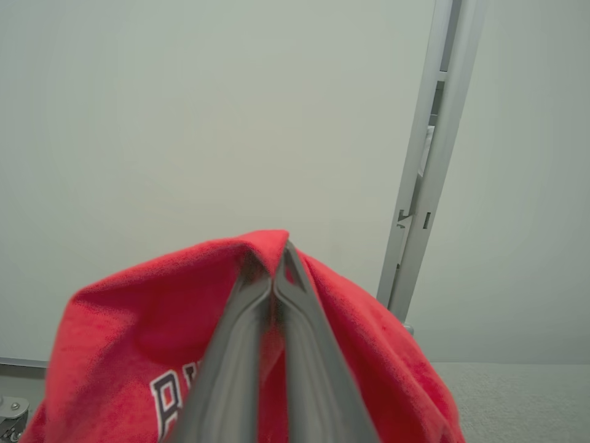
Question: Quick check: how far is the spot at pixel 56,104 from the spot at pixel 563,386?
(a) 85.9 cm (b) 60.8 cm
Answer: (a) 85.9 cm

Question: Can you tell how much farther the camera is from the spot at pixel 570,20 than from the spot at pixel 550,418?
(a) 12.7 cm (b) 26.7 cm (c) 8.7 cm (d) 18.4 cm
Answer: (d) 18.4 cm

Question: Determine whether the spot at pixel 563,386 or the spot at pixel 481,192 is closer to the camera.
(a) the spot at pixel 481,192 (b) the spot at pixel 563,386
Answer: (b) the spot at pixel 563,386

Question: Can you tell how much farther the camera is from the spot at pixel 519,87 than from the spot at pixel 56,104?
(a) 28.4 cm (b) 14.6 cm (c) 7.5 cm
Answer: (c) 7.5 cm

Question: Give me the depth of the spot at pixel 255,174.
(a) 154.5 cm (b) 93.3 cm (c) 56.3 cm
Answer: (c) 56.3 cm

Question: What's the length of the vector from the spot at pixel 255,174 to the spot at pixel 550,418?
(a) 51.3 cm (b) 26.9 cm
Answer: (a) 51.3 cm

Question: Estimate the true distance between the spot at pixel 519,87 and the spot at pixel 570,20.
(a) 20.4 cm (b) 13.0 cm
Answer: (b) 13.0 cm

